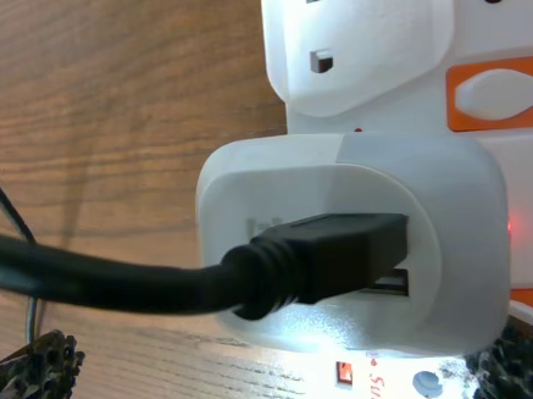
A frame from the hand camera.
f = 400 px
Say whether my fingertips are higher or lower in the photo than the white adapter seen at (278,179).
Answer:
lower
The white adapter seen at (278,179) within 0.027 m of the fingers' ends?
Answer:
no
